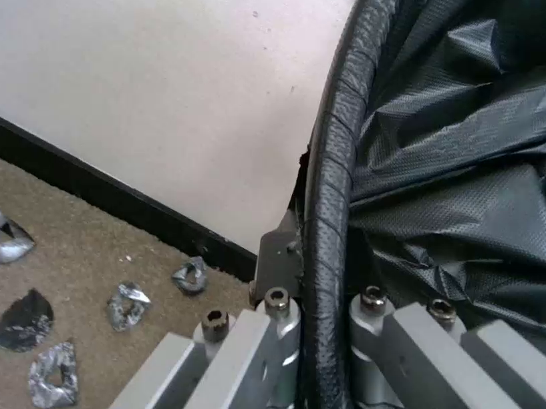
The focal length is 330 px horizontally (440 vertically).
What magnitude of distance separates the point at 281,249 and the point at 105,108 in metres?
0.416

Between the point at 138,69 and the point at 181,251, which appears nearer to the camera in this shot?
the point at 138,69

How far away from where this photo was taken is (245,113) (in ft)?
1.475

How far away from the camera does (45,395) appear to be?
1.250 feet

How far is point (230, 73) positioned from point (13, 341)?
35.7cm

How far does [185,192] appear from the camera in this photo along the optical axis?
0.525 metres

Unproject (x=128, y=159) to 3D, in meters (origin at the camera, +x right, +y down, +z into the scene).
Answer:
(-0.217, -0.051, 0.494)

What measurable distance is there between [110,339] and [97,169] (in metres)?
0.195

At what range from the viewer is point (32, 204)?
0.478 metres

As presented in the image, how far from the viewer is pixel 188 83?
0.430m

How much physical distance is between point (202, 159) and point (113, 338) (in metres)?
0.223

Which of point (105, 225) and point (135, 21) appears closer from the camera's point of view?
point (135, 21)

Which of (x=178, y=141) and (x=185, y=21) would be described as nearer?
(x=185, y=21)

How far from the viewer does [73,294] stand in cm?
45.2

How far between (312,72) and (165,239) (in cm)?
32.6

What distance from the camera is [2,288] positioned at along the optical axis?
41.5 centimetres

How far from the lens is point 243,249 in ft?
1.927

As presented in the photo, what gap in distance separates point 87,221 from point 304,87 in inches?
14.41

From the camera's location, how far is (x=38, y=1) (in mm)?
381

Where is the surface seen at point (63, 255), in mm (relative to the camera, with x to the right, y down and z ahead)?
(-297, 55, 469)

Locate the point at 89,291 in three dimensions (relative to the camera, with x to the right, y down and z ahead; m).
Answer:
(-0.258, 0.093, 0.464)
